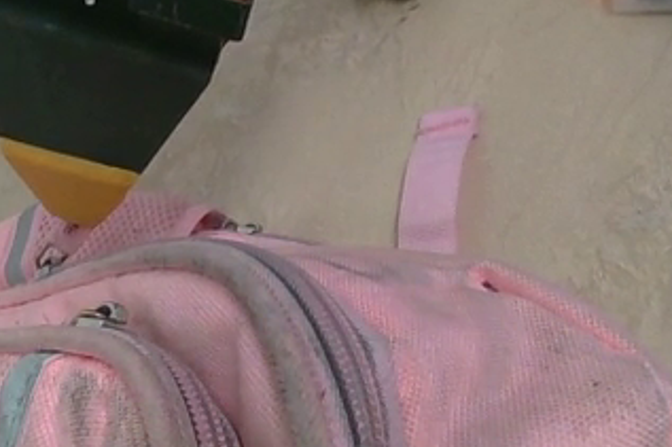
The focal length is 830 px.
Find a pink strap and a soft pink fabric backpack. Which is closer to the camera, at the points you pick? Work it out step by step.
Pink strap: pixel (427, 221), depth ≈ 33.4 cm
Soft pink fabric backpack: pixel (68, 397), depth ≈ 13.1 cm
Comparison: 13.1 < 33.4
Closer: soft pink fabric backpack
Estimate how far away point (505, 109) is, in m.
0.355
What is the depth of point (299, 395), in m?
0.119
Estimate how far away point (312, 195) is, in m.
0.370
